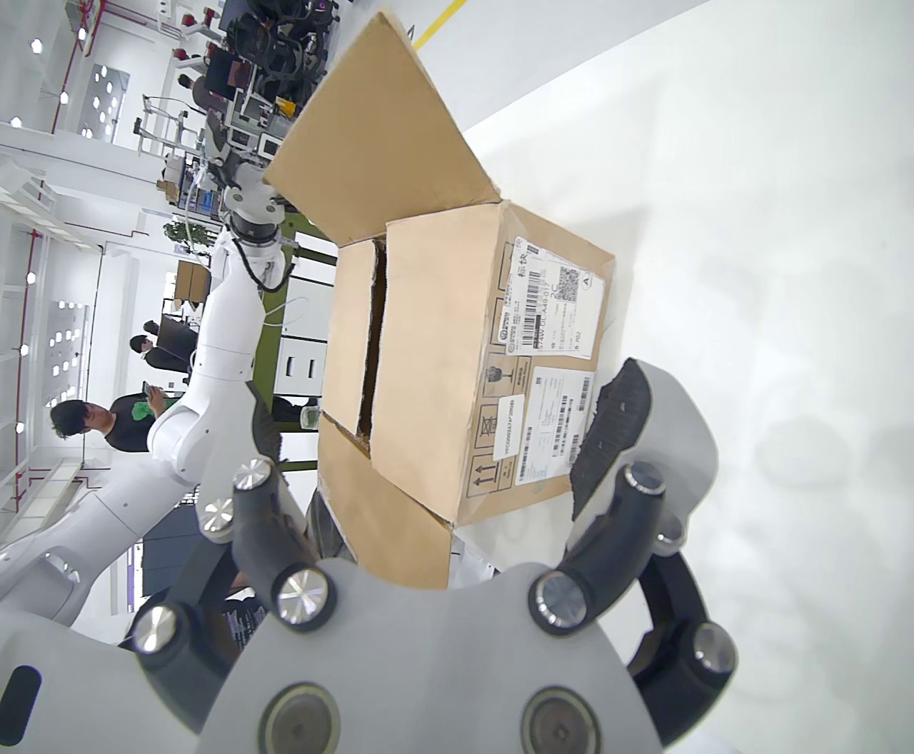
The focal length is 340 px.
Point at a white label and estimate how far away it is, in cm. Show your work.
Position in the image: (560, 393)
Edge pixels: (545, 478), (564, 369)
Apparent size = sqrt((564 - 545)**2 + (478 - 369)**2) = 111 px
True size ~ 9.9 cm
Distance = focal length * true size / apparent size = 340 * 9.9 / 111 = 30.3 cm
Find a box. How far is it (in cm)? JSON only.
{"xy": [468, 307], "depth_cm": 23.9}
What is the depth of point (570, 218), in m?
0.364
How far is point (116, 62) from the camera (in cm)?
427.6
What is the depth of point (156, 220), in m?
5.074
